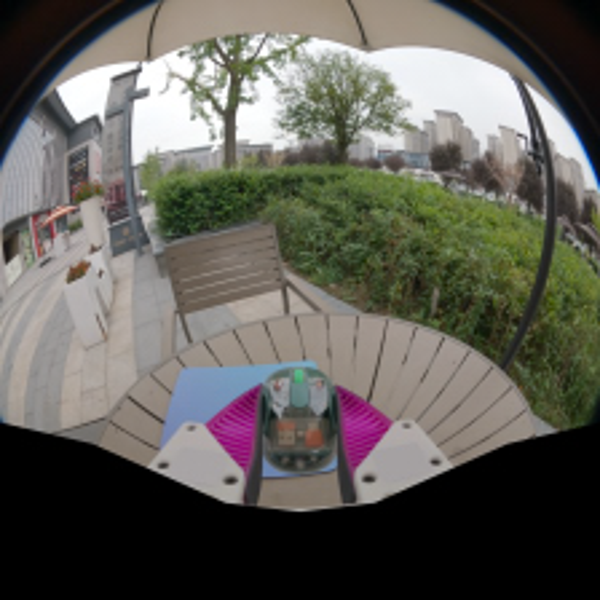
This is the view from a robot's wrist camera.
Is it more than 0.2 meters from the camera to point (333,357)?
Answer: Yes
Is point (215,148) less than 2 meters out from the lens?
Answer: No
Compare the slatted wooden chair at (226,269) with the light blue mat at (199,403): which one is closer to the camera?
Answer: light blue mat
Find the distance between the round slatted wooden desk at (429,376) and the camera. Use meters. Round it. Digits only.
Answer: 0.4
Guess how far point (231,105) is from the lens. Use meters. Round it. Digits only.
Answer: 3.3
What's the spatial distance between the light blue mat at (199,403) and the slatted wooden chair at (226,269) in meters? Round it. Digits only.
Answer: 0.7
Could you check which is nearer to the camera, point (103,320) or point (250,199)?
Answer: point (103,320)
